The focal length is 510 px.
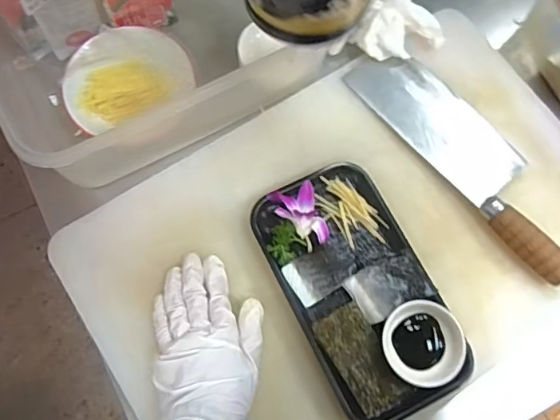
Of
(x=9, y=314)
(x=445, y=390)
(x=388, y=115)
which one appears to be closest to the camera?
(x=445, y=390)

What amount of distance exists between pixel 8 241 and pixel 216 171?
961mm

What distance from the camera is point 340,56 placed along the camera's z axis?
23.51 inches

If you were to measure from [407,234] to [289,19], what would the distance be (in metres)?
0.253

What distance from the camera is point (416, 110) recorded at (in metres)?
0.562

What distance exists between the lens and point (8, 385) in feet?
3.815

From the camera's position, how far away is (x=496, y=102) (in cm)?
56.6

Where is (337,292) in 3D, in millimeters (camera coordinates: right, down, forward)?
(55, 79, 483)

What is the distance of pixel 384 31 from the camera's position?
1.850 feet

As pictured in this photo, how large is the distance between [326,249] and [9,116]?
1.020 feet

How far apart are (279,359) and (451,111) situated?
32.3 cm

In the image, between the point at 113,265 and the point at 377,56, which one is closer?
the point at 113,265

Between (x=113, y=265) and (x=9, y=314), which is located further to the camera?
(x=9, y=314)

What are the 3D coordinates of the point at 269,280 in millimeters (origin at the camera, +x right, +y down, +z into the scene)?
(-11, 70, 498)

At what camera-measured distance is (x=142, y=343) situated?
47.0 cm

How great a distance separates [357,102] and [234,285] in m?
0.242

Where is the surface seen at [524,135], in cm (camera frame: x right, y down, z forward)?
(26.4, -8.0, 55.9)

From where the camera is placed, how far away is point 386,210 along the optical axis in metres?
0.504

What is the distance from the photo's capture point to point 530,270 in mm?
506

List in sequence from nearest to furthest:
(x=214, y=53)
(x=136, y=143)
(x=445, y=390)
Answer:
(x=445, y=390)
(x=136, y=143)
(x=214, y=53)

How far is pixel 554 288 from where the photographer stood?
1.647ft

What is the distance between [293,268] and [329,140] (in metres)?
0.154

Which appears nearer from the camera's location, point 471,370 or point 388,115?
point 471,370
